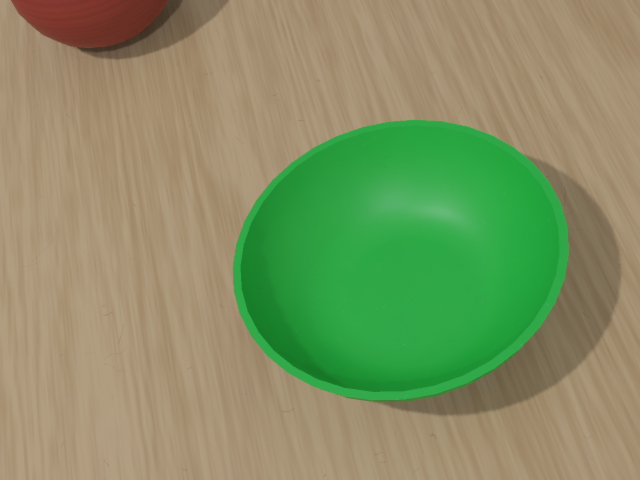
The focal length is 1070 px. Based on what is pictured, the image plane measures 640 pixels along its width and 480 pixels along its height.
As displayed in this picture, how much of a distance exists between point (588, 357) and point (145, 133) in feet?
0.729

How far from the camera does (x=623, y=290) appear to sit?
386mm

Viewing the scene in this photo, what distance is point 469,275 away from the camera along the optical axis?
1.305ft

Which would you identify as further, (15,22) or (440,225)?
(15,22)

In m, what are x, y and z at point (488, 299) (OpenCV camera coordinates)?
(0.062, 0.022, 0.390)

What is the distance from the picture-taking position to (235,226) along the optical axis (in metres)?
0.440

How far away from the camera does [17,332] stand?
43.1 cm

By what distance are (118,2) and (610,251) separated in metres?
0.240

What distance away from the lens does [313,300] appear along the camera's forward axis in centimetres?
40.3

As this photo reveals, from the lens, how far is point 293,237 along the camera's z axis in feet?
1.343

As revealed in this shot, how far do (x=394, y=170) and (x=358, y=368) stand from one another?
0.083m

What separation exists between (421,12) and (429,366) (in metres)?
0.186

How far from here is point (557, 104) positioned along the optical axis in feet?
1.449

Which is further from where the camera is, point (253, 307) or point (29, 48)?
point (29, 48)

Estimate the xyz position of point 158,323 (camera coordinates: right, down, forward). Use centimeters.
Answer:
(-6.3, 3.3, 41.9)

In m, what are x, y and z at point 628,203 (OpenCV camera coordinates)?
(0.117, -0.014, 0.407)

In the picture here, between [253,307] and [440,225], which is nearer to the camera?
[253,307]

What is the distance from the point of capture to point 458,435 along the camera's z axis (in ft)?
1.202

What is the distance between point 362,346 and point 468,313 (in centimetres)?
4.0

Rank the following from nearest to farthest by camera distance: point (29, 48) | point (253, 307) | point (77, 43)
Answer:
point (253, 307)
point (77, 43)
point (29, 48)

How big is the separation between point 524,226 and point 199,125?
16.2cm

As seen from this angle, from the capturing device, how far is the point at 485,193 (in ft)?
1.323

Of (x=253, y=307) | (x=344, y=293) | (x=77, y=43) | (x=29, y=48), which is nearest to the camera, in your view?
(x=253, y=307)
